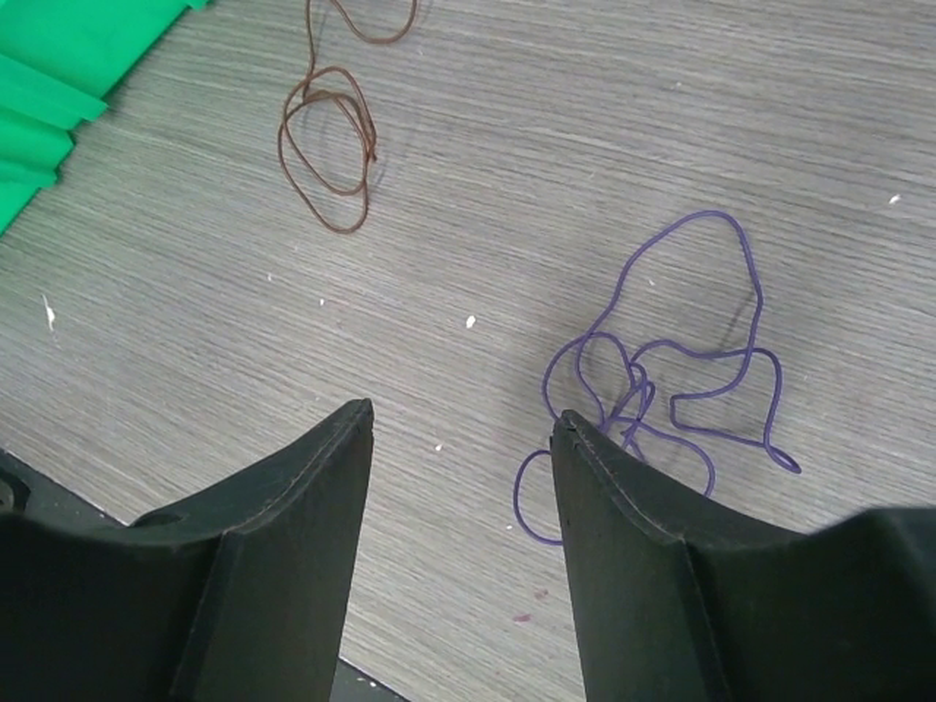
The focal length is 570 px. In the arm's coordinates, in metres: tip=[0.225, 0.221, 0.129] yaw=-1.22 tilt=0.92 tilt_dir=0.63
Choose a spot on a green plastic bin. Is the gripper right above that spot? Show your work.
Green plastic bin: pixel (66, 50)
Where the gripper would land: (550, 391)
Offset right in the picture ≈ -0.235 m
Offset up in the picture ≈ 0.168 m
Picture right, in the arm's axes = (cos(yaw), sin(yaw)) = (cos(-1.22), sin(-1.22)) = (0.344, -0.939)
Picture up, in the arm's axes = (-sin(yaw), cos(yaw)) = (0.939, 0.344)
Move = offset right × picture right + offset up × picture up = -0.235 × (0.344, -0.939) + 0.168 × (0.939, 0.344) = (0.077, 0.278) m
Target = tip + move = (0.225, 0.221) + (0.077, 0.278) = (0.302, 0.499) m
Distance to move = √(0.077² + 0.278²) = 0.288 m
Lined up (within 0.02 m)? 0.288 ≥ 0.02, so no
